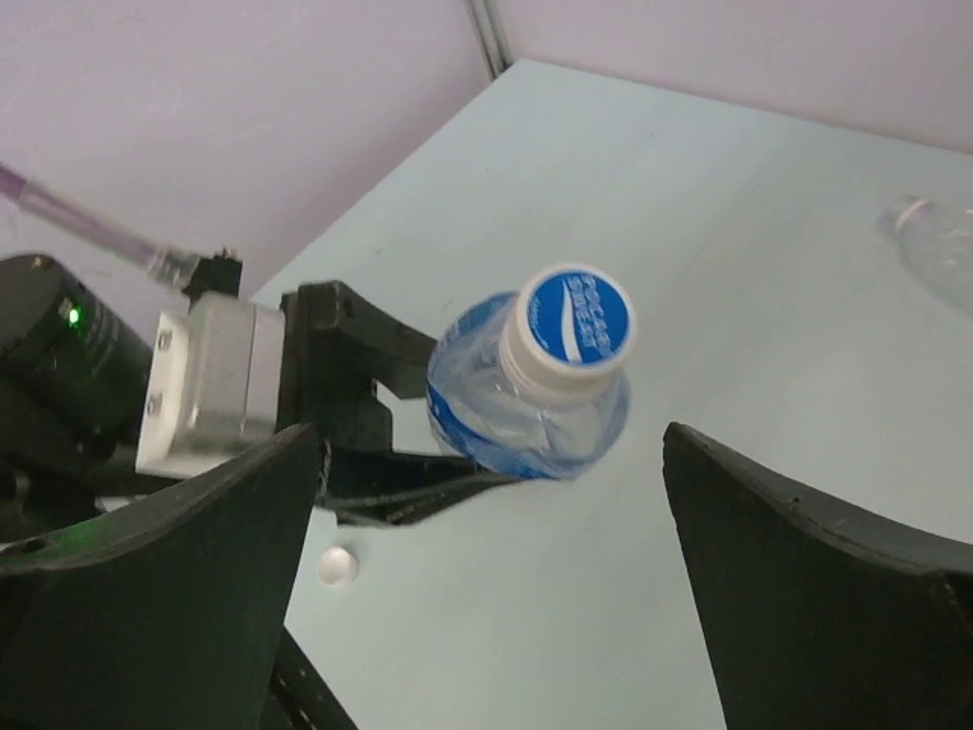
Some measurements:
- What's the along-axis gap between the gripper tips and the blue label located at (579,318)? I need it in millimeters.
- 16 mm.
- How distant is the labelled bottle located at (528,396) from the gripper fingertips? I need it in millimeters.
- 19 mm.
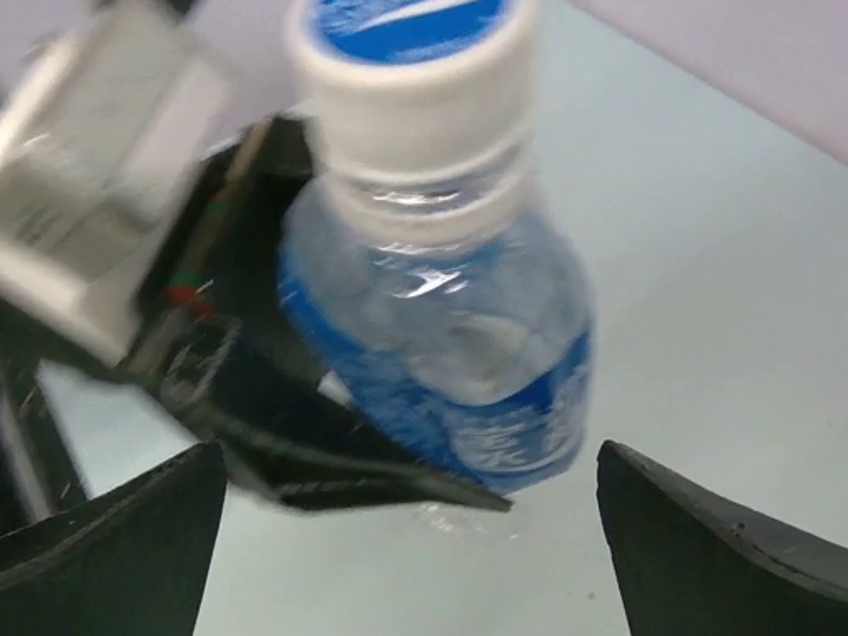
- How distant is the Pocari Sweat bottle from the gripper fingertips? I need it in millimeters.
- 53 mm.
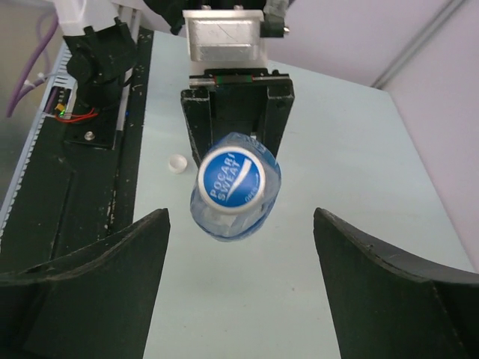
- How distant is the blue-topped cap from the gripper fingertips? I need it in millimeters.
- 32 mm.
